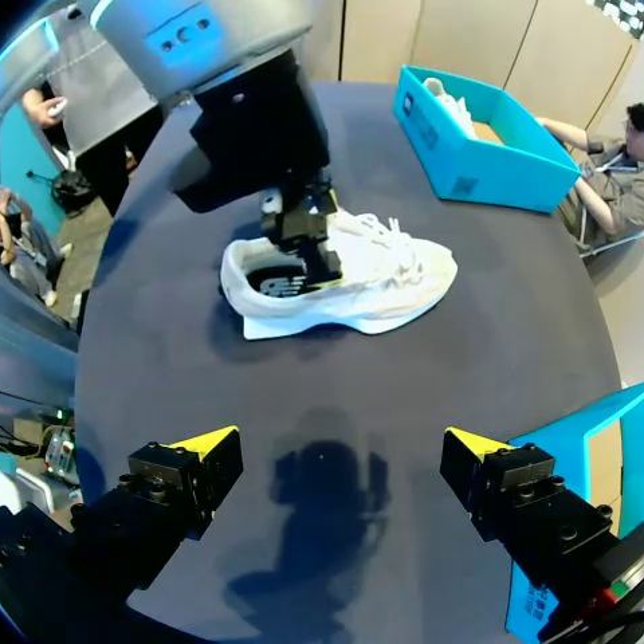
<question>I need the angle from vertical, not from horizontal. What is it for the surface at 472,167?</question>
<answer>Approx. 1°.</answer>
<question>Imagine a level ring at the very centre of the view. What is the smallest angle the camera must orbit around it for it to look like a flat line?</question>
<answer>Approx. 69°.</answer>
